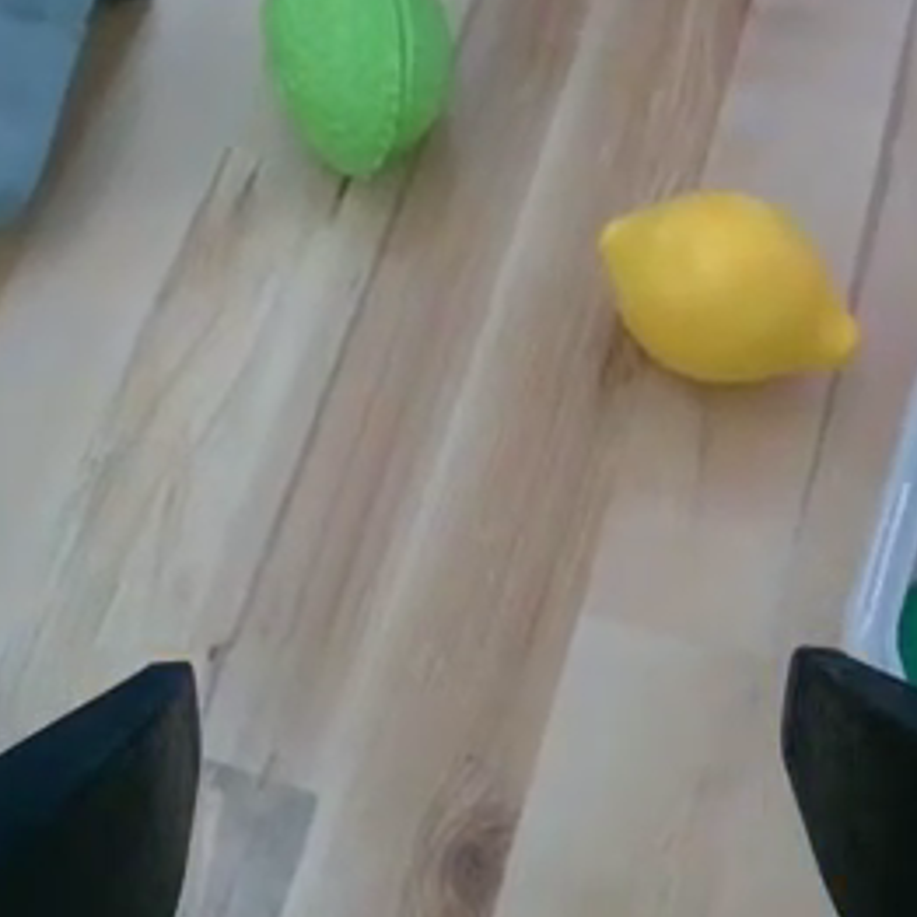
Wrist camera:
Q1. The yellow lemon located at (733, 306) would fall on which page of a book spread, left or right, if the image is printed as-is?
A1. right

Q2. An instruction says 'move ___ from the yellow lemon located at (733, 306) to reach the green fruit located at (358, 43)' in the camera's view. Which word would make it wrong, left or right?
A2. right

